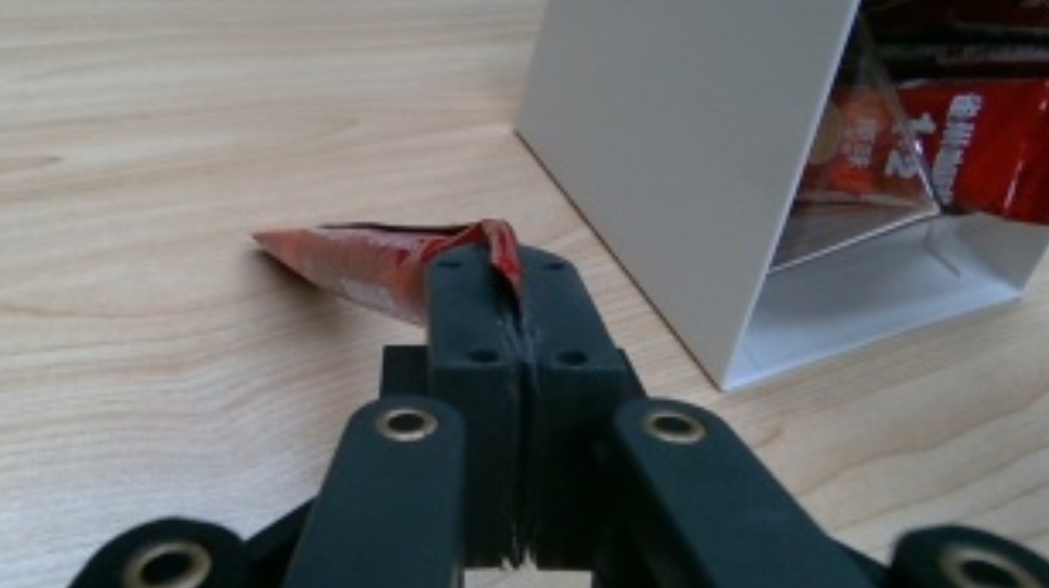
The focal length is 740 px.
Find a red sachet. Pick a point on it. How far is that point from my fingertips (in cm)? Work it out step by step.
Where the fingertips would meet: pixel (483, 316), depth ≈ 11.4 cm
Red sachet: pixel (1002, 128), depth ≈ 13.9 cm
Forward = object depth - fingertip depth = 13.9 - 11.4 = 2.5 cm
Right of the fingertips ≈ 10.0 cm
Down from the fingertips ≈ -3.4 cm
Straight-line distance = √(forward² + right² + down²) = √(2.5² + 10.0² + (-3.4)²) = 10.9 cm
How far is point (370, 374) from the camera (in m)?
0.190
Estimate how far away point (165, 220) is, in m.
0.218
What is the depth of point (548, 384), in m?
0.079
